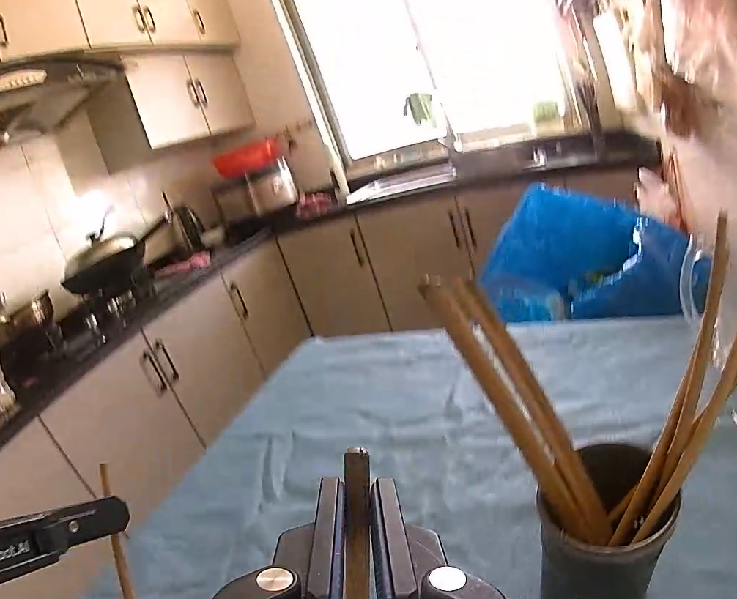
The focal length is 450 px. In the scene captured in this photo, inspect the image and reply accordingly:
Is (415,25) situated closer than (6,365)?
No

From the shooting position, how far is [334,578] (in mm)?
75

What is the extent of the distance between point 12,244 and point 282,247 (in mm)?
1055

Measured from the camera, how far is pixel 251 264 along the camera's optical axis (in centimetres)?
160.5

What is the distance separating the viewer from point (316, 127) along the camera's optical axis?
2.074m

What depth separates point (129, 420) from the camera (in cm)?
102.9

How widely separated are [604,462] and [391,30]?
212.7 centimetres

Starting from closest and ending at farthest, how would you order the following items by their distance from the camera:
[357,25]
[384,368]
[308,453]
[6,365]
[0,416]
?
[308,453] → [384,368] → [0,416] → [6,365] → [357,25]

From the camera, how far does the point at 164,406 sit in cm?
115.2

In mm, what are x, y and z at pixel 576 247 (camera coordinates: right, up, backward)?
(384, 107, -769)

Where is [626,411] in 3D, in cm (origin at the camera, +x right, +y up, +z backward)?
(25.0, -9.8, -37.2)

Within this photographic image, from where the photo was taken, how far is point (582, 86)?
1.515 metres

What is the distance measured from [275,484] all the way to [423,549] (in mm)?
378

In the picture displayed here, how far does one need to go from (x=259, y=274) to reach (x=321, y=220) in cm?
30.5

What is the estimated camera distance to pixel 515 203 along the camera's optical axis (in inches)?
55.14

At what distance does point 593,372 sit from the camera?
444mm

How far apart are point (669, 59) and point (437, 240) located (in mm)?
1087

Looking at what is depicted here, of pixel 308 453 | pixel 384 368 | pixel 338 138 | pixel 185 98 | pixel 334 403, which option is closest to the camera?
pixel 308 453

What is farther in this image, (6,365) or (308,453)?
(6,365)

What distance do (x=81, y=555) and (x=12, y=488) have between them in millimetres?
256

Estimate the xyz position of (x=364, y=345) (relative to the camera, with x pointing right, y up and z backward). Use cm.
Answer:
(-0.6, -6.8, -66.0)

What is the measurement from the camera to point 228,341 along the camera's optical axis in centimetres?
143.7

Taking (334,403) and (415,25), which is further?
(415,25)
